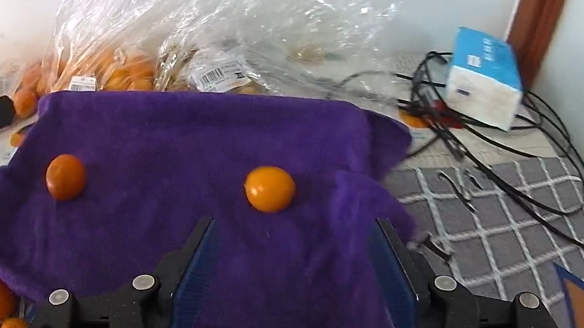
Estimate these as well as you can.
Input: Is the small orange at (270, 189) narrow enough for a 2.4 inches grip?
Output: Yes
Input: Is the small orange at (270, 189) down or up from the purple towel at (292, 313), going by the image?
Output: up
